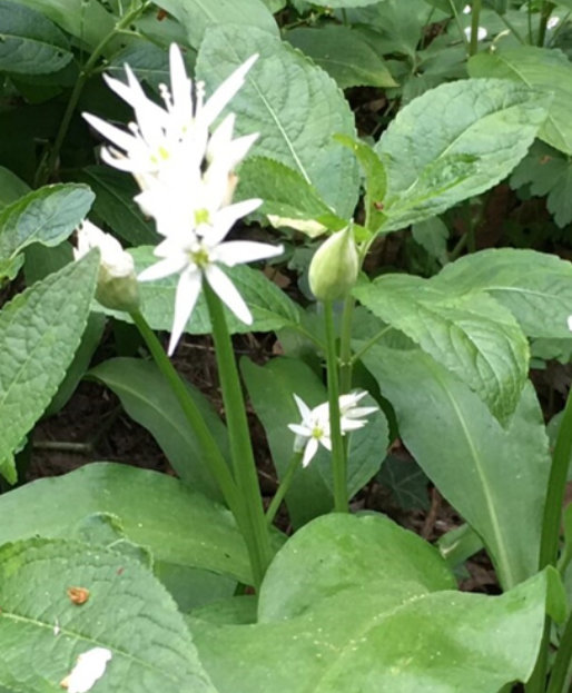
Prompt: camera to the unopened flower bud at 110,268 distance pls
A: 121.2 centimetres
B: 18.1 centimetres
C: 64.3 centimetres
D: 34.1 centimetres
Response: D

Prompt: Looking from the camera, how much further away is the broad green leaf at 472,455 than the green bud sheath at 334,266?
A: 21.2 centimetres
B: 32.9 centimetres
C: 8.8 centimetres
D: 13.6 centimetres
Response: D

Prompt: Which one is farther, camera-wise: the flower umbel at 187,182 or the green stem at 239,439?
A: the flower umbel
B: the green stem
Response: B

Prompt: Check whether the distance from the camera to the white star-shaped flower at 207,265 is below 10 centimetres.
A: No
B: Yes
Response: A

Prompt: Please report the distance between the lens and the surface at 104,250.
A: 15.7 centimetres
B: 34.1 centimetres
Response: B

Prompt: From where this photo was taken, how far away is the surface at 248,37?
A: 43.8 centimetres
B: 62.3 centimetres
Response: A

Prompt: From where this photo was taken, how far away is the surface at 460,106?
A: 43.5 centimetres
B: 61.2 centimetres
C: 86.1 centimetres
Response: A

Prompt: What depth would a depth sensor at the camera report for the surface at 344,588?
A: 165.4 centimetres
B: 19.2 centimetres
C: 39.4 centimetres
D: 80.7 centimetres
Response: C

